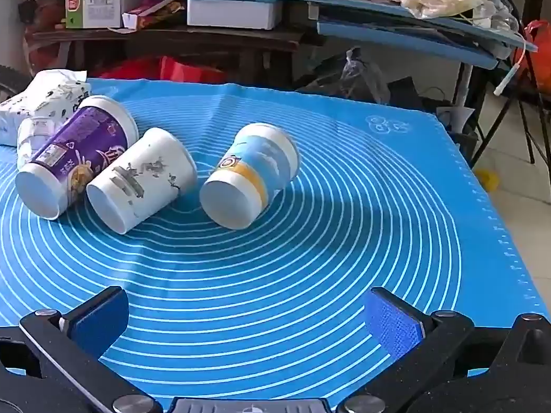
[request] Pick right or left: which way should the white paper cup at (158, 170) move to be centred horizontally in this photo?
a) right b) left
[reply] a
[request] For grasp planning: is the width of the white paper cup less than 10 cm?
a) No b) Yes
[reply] b
